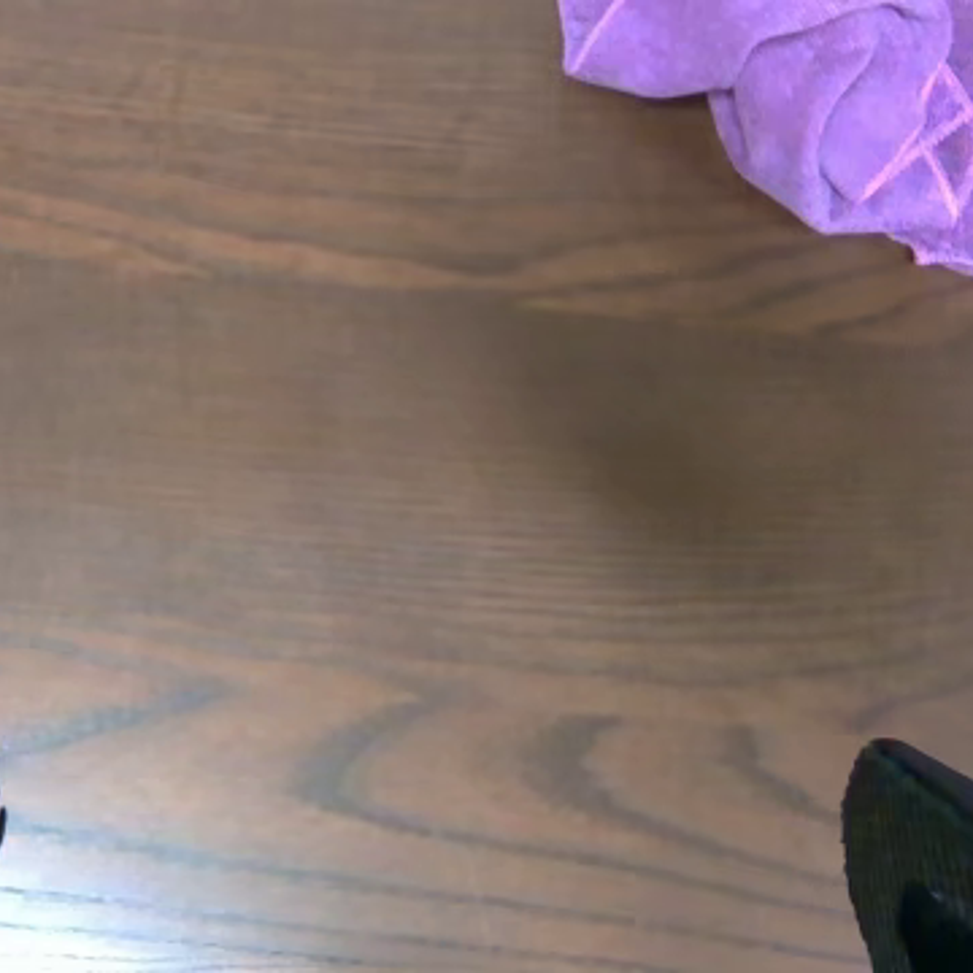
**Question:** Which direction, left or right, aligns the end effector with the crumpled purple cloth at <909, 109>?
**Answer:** Confirmed: right.

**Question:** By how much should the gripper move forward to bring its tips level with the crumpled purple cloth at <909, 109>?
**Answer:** About 35.8 centimeters, forward only.

